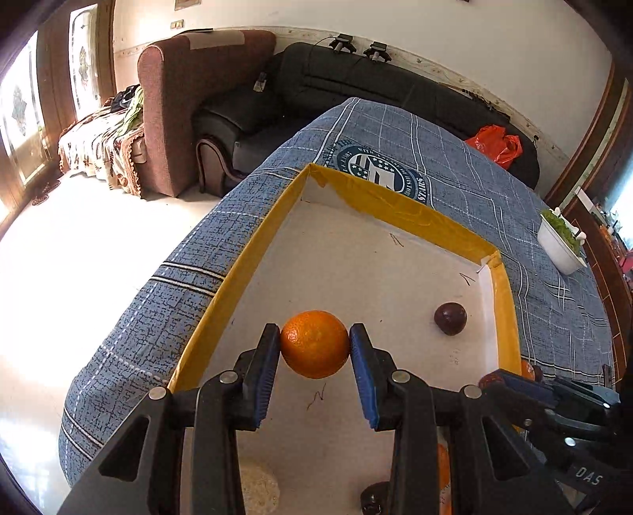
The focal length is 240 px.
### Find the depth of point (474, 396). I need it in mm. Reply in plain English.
The distance between the lens and point (474, 396) is 60 millimeters.

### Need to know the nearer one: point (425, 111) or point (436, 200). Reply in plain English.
Of the two, point (425, 111) and point (436, 200), the one nearest the camera is point (436, 200).

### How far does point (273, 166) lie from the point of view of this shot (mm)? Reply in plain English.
The distance between the lens and point (273, 166) is 273 millimeters.

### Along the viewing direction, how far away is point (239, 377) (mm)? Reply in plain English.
As far as I can tell, point (239, 377) is 79 millimeters from the camera.

